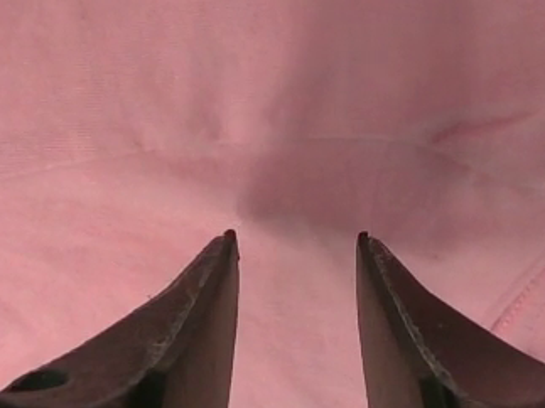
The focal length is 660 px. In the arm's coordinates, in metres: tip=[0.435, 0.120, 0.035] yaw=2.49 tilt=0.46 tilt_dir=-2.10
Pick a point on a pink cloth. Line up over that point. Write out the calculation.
Pink cloth: pixel (16, 134)
Spot straight below the gripper: (298, 226)
Gap right in the picture ~ -0.065 m
Gap up in the picture ~ 0.023 m
Picture right, in the arm's axes = (cos(yaw), sin(yaw)) = (cos(2.49), sin(2.49)) = (-0.795, 0.606)
Picture up, in the arm's axes = (-sin(yaw), cos(yaw)) = (-0.606, -0.795)
Move = gap right * picture right + gap up * picture up = -0.065 * (-0.795, 0.606) + 0.023 * (-0.606, -0.795) = (0.038, -0.058) m
Target = tip + move = (0.435, 0.120) + (0.038, -0.058) = (0.473, 0.062) m
Length of the move = sqrt(0.038**2 + (-0.058)**2) = 0.069 m
Lined up before moving (within 0.02 m)? 0.069 >= 0.02, so no
